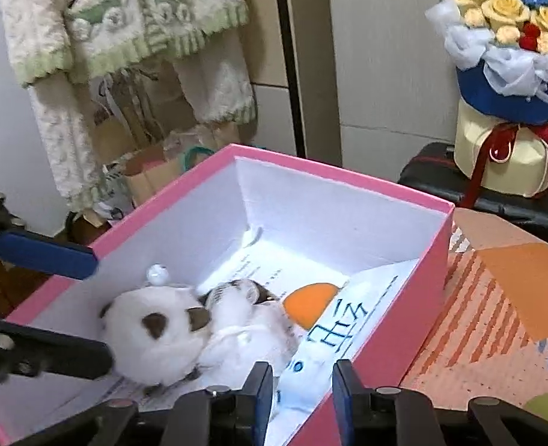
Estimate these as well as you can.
the surface at (x=91, y=358) vs the surface at (x=334, y=92) nearer camera = surface at (x=91, y=358)
closer one (the surface at (x=47, y=351), the surface at (x=1, y=157)) = surface at (x=47, y=351)
the surface at (x=9, y=305) distance from lens (inches) = 42.9
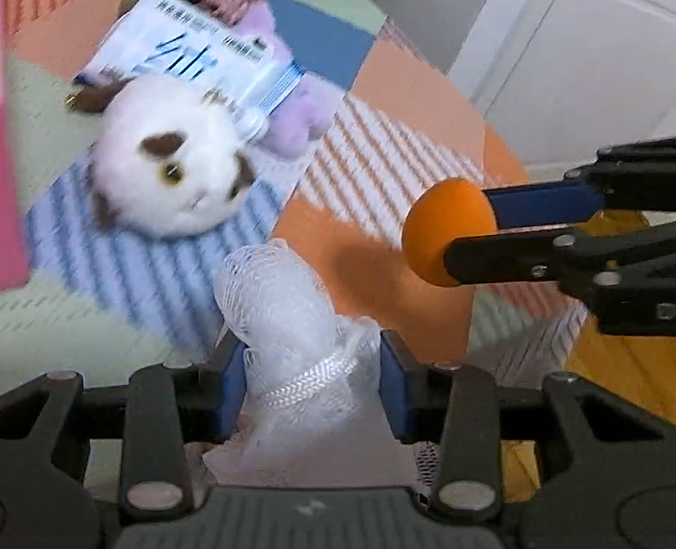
the surface at (x=98, y=336) vs the surface at (x=133, y=27) nearer camera = surface at (x=98, y=336)
the surface at (x=652, y=12) distance from lens (inches) = 34.1
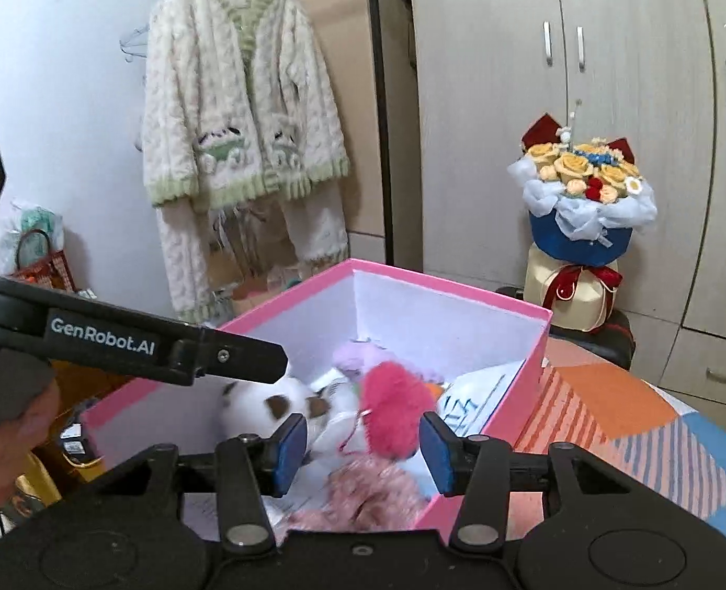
the surface at (x=399, y=11) vs the surface at (x=649, y=193) nearer camera = surface at (x=649, y=193)
the surface at (x=570, y=293) distance from lens (inches) = 25.2
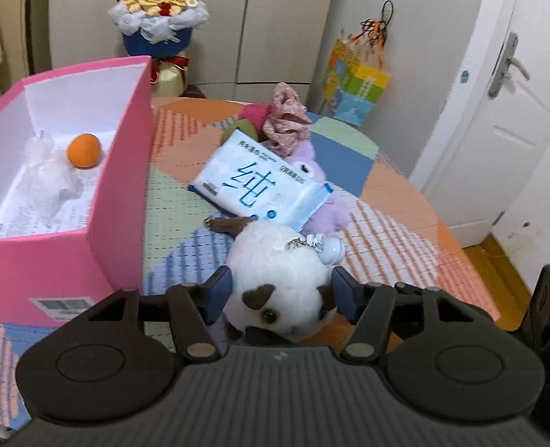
the surface at (x=228, y=306) vs the surface at (x=196, y=242) nearer camera = surface at (x=228, y=306)
the surface at (x=129, y=41) distance from lens (inches) = 19.2
